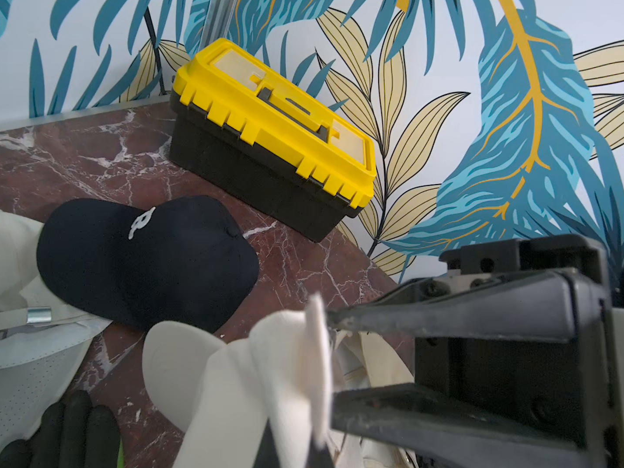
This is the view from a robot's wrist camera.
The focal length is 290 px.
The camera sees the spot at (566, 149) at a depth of 52.0 centimetres.
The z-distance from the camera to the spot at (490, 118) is 54.0 centimetres.
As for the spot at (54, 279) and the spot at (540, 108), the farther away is the spot at (540, 108).
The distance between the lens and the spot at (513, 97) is 51.5 centimetres.
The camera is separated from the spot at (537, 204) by 57.1 centimetres.
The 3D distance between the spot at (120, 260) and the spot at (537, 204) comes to 68.5 centimetres.
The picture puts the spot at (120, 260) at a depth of 32.9 centimetres.
